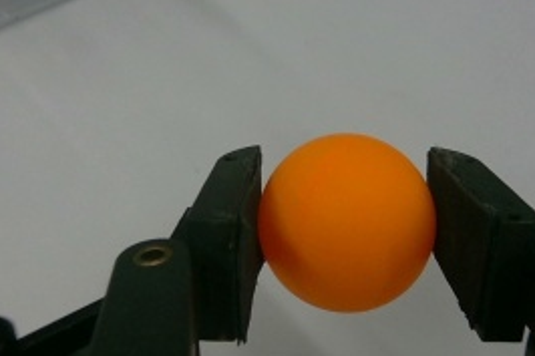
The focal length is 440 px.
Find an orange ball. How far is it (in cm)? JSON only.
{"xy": [346, 204], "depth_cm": 7.7}
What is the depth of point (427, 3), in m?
0.263
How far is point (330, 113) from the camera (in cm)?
21.3
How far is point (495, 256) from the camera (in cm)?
7.2
